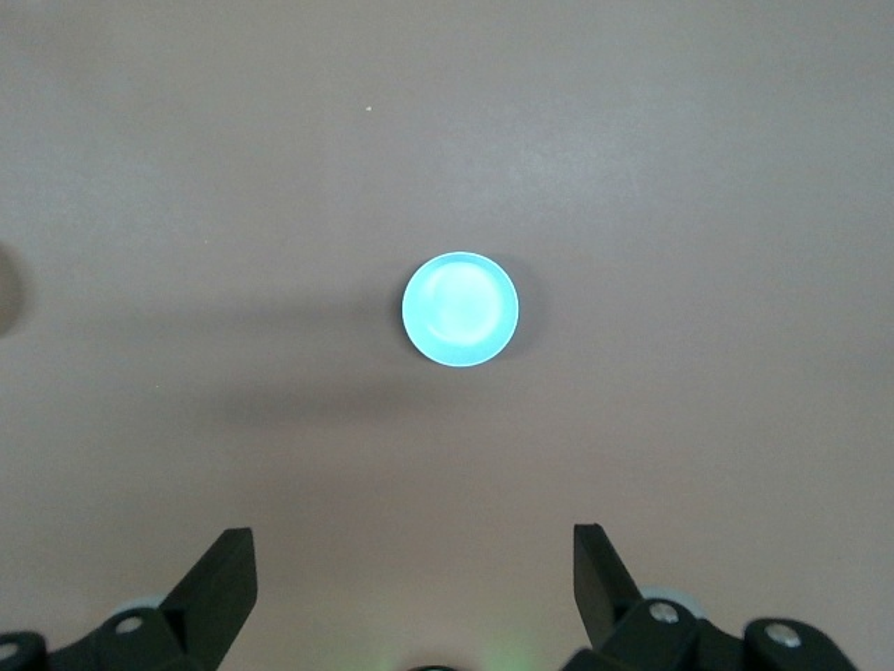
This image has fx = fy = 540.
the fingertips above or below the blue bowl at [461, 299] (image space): below
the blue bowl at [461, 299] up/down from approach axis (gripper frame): up by 5.1 centimetres
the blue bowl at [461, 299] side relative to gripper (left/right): right
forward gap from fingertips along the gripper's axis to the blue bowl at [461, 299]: 44.2 centimetres
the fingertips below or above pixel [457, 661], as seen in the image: above
